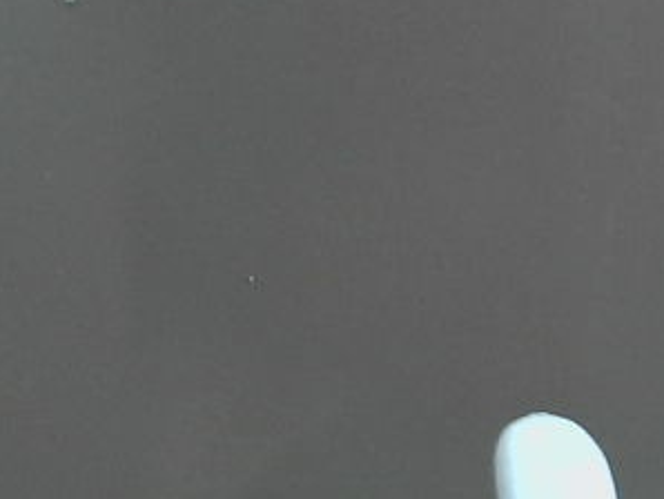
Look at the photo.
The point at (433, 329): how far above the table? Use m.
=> ~0.000 metres
